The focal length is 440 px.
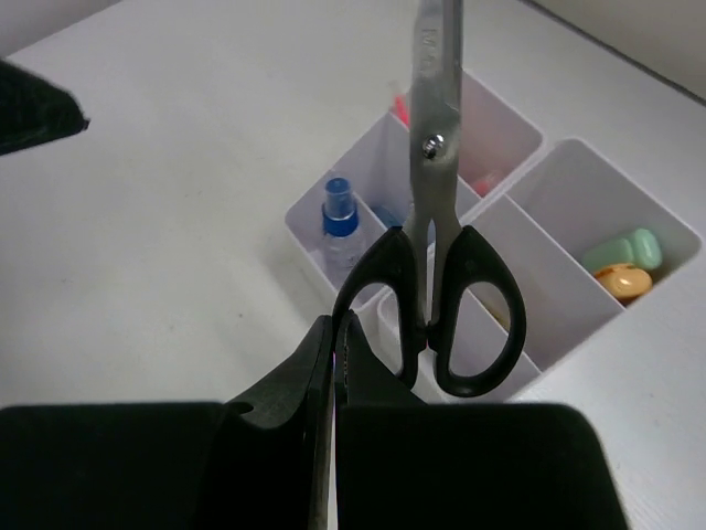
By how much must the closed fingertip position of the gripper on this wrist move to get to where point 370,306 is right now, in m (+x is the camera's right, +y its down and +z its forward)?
(0.014, 0.005, 0.122)

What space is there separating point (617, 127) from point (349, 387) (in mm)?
455

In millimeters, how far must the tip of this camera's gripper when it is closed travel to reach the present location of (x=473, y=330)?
153

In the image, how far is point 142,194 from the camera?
16.18 inches

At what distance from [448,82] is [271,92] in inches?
15.47

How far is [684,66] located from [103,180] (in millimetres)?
598

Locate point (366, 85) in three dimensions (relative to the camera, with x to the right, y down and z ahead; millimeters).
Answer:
(12, -193, 461)

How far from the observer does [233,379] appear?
33.1 centimetres

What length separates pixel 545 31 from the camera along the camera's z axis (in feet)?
1.599

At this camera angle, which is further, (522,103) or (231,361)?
(522,103)

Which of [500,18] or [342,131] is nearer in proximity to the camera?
[342,131]

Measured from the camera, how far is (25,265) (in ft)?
1.256

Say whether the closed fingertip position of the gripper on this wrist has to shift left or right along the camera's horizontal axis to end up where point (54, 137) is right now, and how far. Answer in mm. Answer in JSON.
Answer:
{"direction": "left", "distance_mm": 94}

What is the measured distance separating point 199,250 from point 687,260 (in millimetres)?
347

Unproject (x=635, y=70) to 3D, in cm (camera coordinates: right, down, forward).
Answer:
(29.7, -20.9, 45.6)

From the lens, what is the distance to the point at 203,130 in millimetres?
443

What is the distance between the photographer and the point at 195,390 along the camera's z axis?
32.9 centimetres

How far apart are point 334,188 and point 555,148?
5.19 inches

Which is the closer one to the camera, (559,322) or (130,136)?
(559,322)

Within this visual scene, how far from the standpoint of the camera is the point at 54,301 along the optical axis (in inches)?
14.40

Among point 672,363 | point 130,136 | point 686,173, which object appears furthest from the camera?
point 130,136

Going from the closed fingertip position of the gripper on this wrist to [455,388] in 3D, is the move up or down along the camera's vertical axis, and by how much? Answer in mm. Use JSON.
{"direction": "down", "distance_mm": 21}

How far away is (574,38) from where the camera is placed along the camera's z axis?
481 mm

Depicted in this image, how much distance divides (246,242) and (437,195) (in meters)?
0.285

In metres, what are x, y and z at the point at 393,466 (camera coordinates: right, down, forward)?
(0.003, 0.014, 0.030)

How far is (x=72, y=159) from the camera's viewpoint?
1.424 ft

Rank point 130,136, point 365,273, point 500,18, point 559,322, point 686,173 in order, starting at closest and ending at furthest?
point 365,273 < point 559,322 < point 686,173 < point 130,136 < point 500,18
